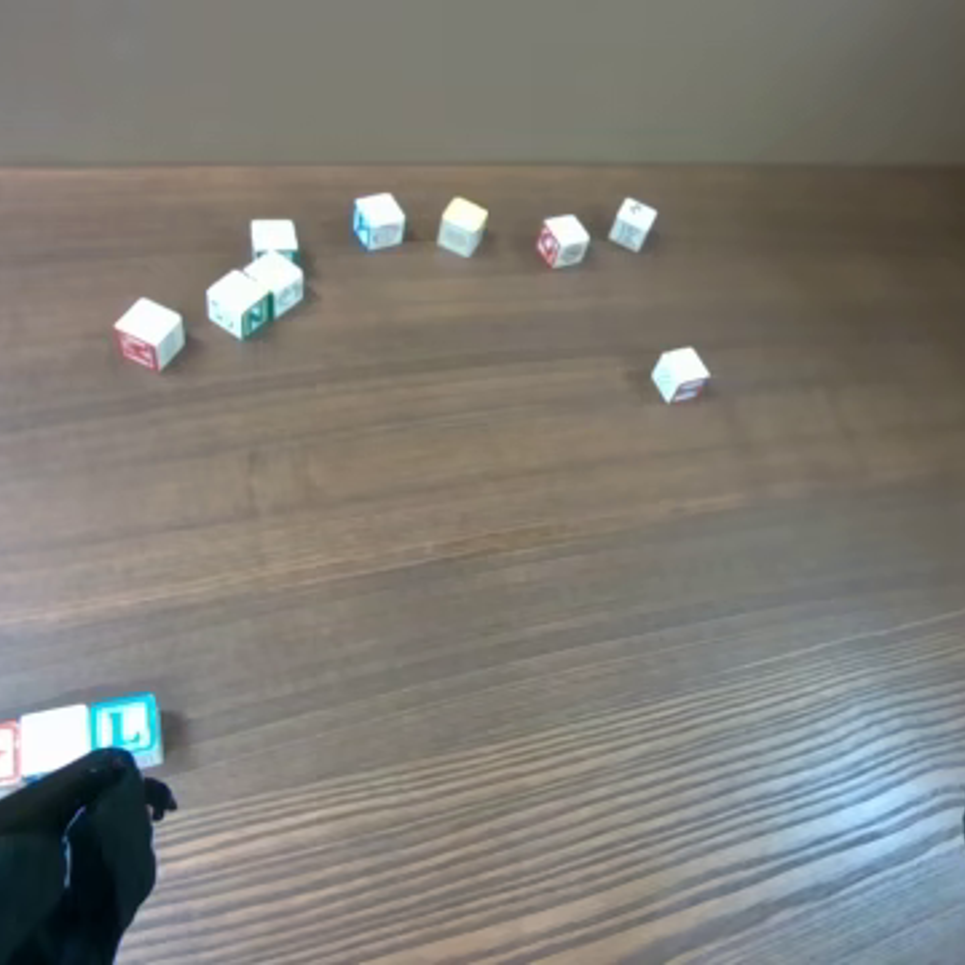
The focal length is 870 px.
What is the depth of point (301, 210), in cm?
69.4
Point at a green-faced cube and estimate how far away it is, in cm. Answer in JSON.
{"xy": [124, 719], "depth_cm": 44.1}
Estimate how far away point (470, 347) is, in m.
0.669
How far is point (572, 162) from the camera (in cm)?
81.7
